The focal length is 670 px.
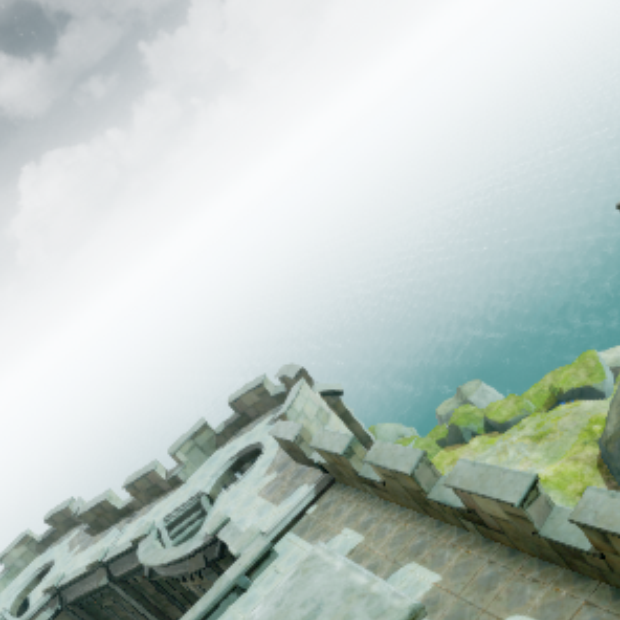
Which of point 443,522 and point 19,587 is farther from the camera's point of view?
point 19,587

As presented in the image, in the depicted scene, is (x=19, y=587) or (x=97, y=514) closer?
(x=97, y=514)

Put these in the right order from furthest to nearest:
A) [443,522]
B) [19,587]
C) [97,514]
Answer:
[19,587] → [97,514] → [443,522]

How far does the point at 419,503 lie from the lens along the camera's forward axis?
50.6ft

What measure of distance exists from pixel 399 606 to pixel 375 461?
515 inches

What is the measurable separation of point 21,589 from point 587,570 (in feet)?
112

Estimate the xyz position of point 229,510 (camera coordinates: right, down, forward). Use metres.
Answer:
(-2.98, 7.56, 24.22)

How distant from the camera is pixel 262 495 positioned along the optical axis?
76.1 ft

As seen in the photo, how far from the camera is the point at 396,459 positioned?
15.1 metres

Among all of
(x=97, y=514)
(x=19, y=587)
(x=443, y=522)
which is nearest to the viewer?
(x=443, y=522)

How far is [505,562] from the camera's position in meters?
12.4

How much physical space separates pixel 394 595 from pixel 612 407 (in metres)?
27.7

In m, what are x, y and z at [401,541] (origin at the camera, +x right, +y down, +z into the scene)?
(2.22, 5.71, 15.45)

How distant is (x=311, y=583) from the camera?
3.64 m

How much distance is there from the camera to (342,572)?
11.7ft

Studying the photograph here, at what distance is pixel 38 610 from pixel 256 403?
1388 centimetres

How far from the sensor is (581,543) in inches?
395

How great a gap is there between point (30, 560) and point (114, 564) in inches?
504

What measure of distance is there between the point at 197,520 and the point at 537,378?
4832 cm

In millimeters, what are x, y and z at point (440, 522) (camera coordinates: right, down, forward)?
(3111, 5112, 15050)

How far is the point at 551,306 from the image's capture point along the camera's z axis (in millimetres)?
72782

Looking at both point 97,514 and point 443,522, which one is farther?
point 97,514

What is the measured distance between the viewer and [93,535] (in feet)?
112
